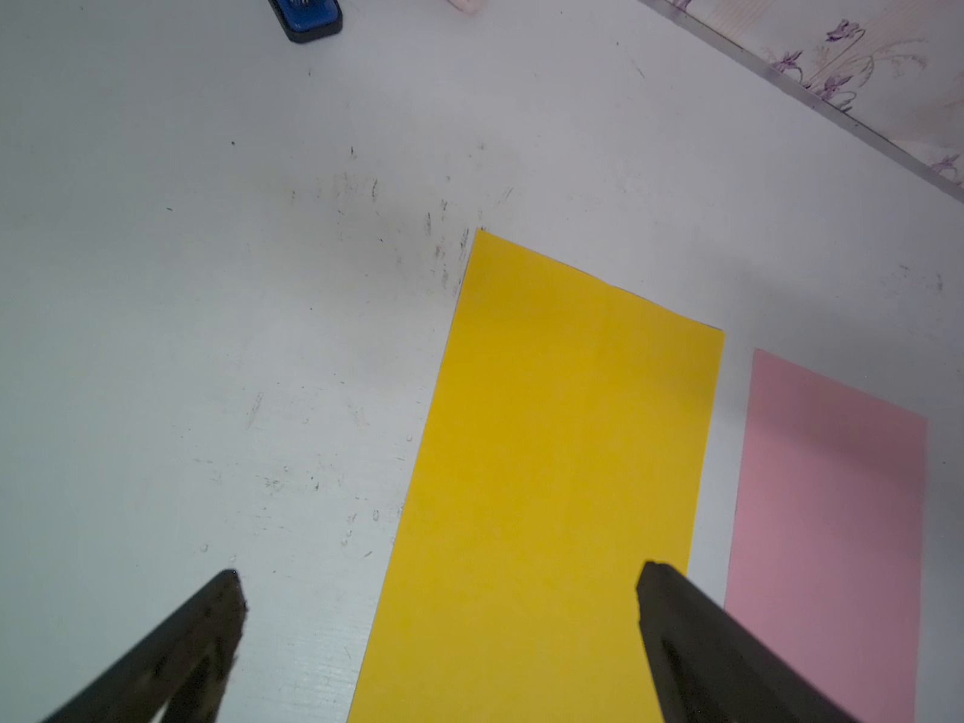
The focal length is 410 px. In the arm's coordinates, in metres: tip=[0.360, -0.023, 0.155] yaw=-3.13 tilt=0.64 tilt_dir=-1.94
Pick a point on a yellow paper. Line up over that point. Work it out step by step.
Yellow paper: at (557, 480)
Where the gripper would land: (380, 479)
Error right in the picture ≈ 0.117 m
Error up in the picture ≈ -0.006 m
Picture right, in the arm's axes = (cos(yaw), sin(yaw)) = (cos(-3.13), sin(-3.13)) = (-1.000, -0.012)
Picture up, in the arm's axes = (-sin(yaw), cos(yaw)) = (0.012, -1.000)
Move = error right · picture right + error up · picture up = 0.117 · (-1.000, -0.012) + (-0.006) · (0.012, -1.000) = (-0.117, 0.005) m
Target = tip + move = (0.360, -0.023) + (-0.117, 0.005) = (0.243, -0.018) m
Distance to move = √((-0.117)² + 0.005²) = 0.117 m
Lined up already (within 0.02 m)? 0.117 ≥ 0.02, so no
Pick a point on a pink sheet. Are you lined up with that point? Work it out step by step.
Pink sheet: at (829, 510)
Where the gripper would land: (380, 479)
Error right in the picture ≈ 0.365 m
Error up in the picture ≈ -0.041 m
Picture right, in the arm's axes = (cos(yaw), sin(yaw)) = (cos(-3.13), sin(-3.13)) = (-1.000, -0.012)
Picture up, in the arm's axes = (-sin(yaw), cos(yaw)) = (0.012, -1.000)
Move = error right · picture right + error up · picture up = 0.365 · (-1.000, -0.012) + (-0.041) · (0.012, -1.000) = (-0.365, 0.037) m
Target = tip + move = (0.360, -0.023) + (-0.365, 0.037) = (-0.005, 0.014) m
Distance to move = √((-0.365)² + 0.037²) = 0.367 m
Lined up (within 0.02 m)? 0.367 ≥ 0.02, so no
